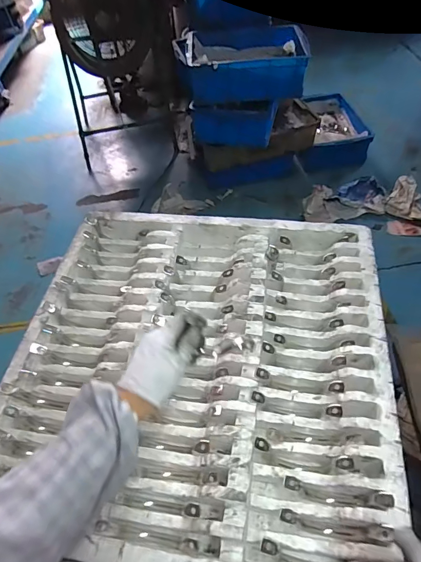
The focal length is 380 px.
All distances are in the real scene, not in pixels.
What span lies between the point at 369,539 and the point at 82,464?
332mm

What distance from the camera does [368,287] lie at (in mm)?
609

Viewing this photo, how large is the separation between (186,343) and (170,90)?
2.48 meters

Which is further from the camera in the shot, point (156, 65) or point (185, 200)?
point (156, 65)

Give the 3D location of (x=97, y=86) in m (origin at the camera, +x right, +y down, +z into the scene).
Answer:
(-0.763, -1.310, 2.568)

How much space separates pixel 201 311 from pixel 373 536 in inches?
14.56

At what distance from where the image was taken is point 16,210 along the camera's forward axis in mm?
1876

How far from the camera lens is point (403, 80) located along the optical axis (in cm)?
232.5

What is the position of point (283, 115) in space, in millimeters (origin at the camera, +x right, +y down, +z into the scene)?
(359, -815, 1879)

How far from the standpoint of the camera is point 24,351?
584 millimetres

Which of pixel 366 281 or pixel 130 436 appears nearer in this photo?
pixel 130 436

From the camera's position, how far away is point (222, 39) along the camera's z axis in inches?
65.65

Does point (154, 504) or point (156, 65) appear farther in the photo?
point (156, 65)

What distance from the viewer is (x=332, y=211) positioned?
1.73m

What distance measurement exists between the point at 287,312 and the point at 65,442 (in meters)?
0.37

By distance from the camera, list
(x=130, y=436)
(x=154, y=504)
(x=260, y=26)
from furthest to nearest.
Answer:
(x=260, y=26)
(x=154, y=504)
(x=130, y=436)

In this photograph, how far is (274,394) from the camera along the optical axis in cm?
54.1

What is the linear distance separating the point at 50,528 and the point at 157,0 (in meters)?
2.70

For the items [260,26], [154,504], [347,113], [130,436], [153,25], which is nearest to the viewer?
[130,436]

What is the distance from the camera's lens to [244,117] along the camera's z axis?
1671 millimetres

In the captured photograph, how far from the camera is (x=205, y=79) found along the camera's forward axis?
150.1cm

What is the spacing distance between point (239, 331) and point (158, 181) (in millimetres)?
1579

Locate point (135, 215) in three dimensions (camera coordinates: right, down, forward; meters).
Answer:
(-0.148, -0.129, 0.757)
